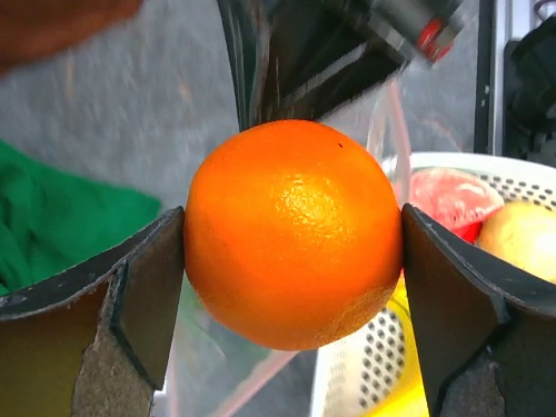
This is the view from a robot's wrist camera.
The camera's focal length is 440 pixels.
Estimate the orange located at 294,235's real width, not how big it looks in the image. Measure in centimeters. A rough figure will do. Format: JSON

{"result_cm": 6}

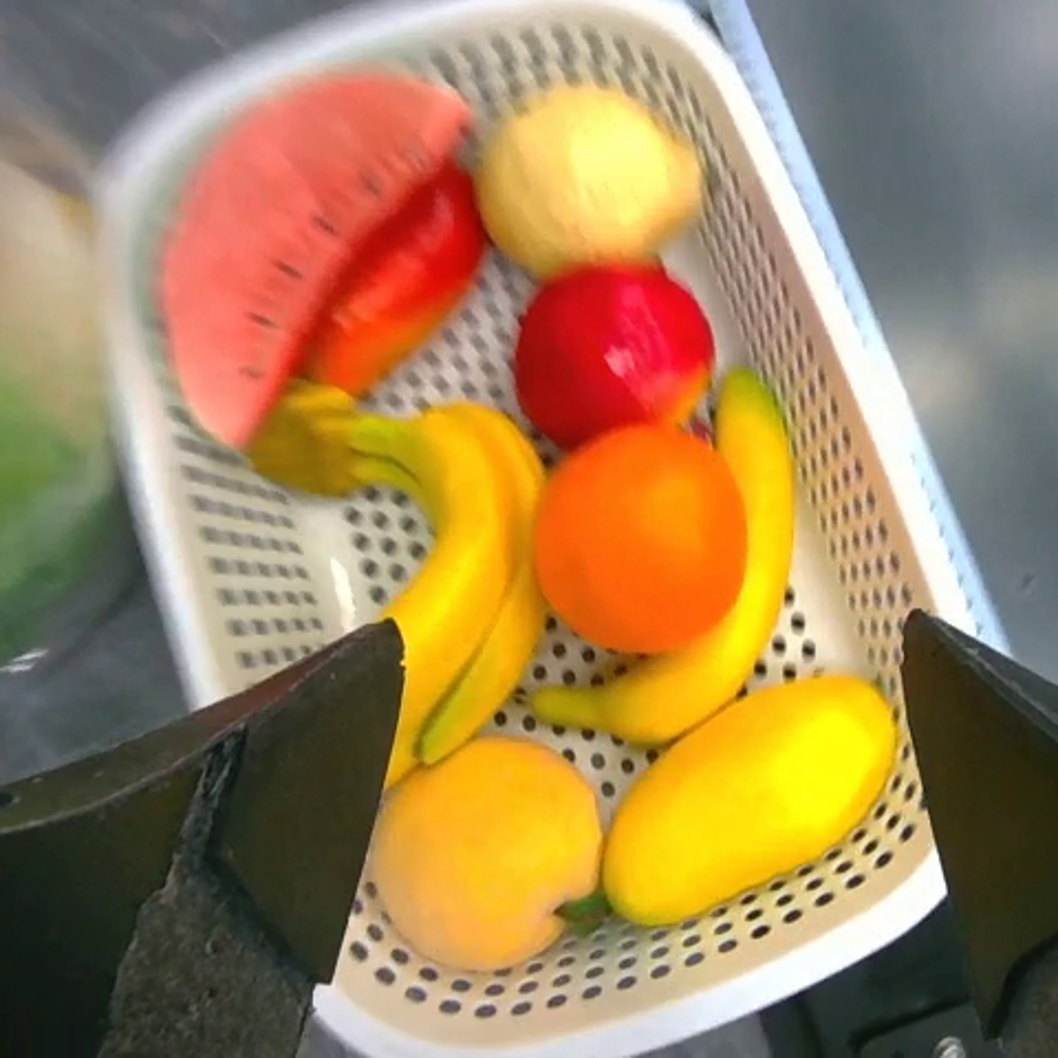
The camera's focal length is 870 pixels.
Estimate the round pale yellow fruit located at 583,175's real width, not how big it looks in the image. Measure in centimeters. A rough figure will do. Format: JSON

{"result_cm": 8}

